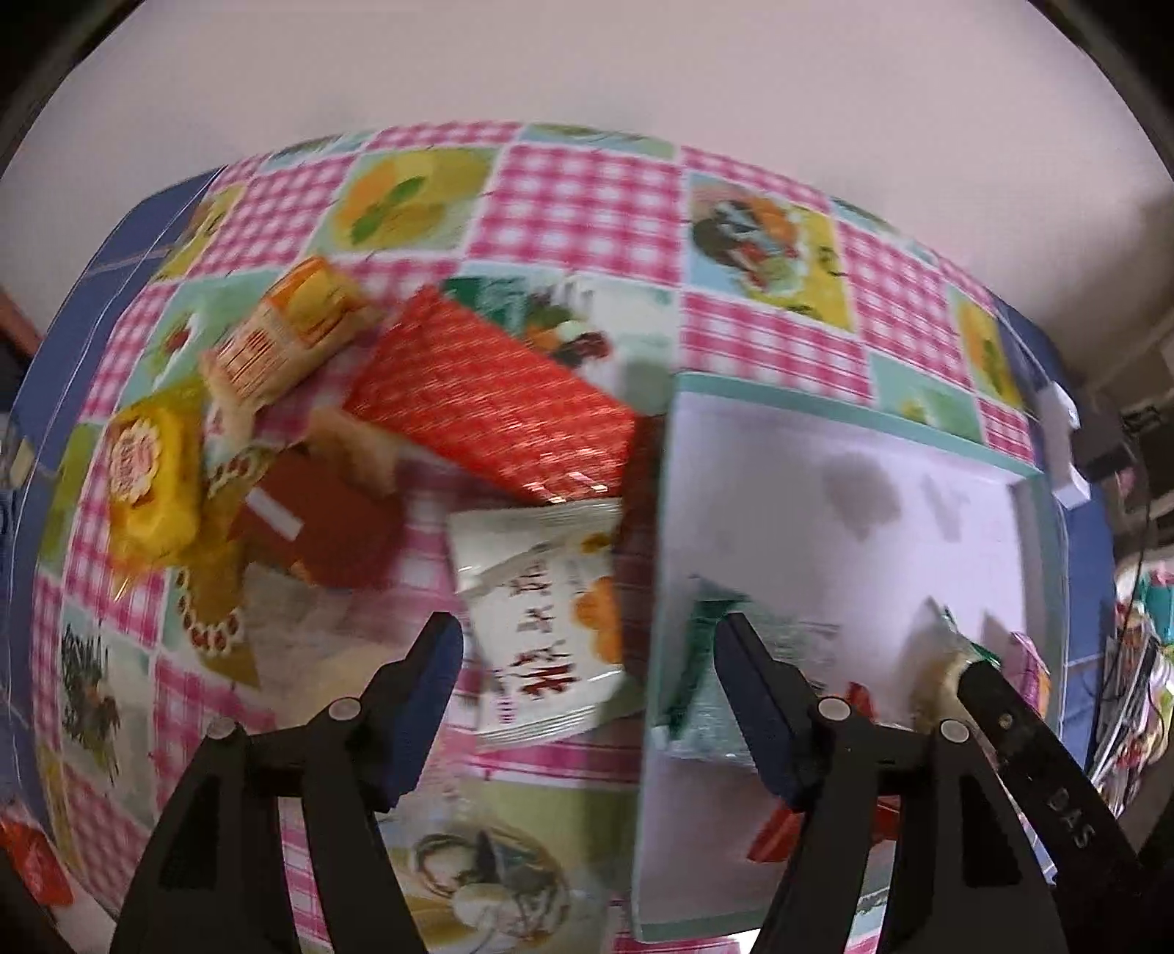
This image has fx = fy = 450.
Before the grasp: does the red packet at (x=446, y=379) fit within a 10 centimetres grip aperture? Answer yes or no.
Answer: yes
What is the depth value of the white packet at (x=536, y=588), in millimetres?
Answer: I'd estimate 159 millimetres.
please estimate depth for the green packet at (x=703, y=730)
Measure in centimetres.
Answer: Depth: 13.8 centimetres.
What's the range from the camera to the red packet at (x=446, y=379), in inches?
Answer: Roughly 6.2 inches.
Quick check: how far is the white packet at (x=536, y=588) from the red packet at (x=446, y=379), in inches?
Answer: That's roughly 3.3 inches.
